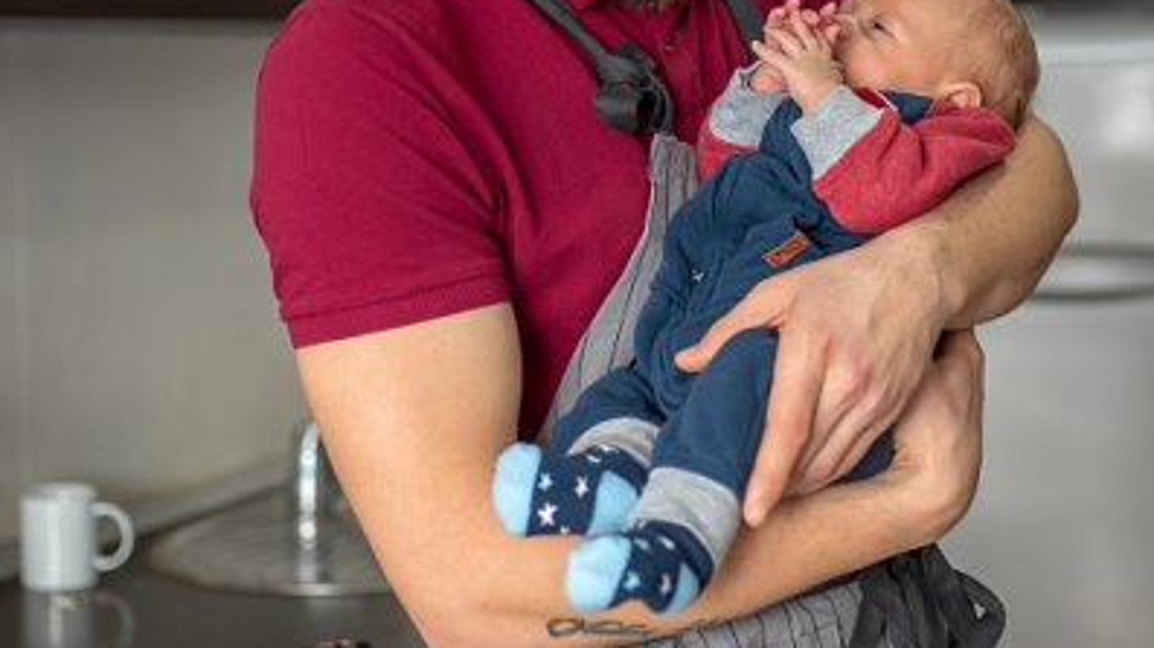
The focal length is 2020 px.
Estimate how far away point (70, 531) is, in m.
2.334
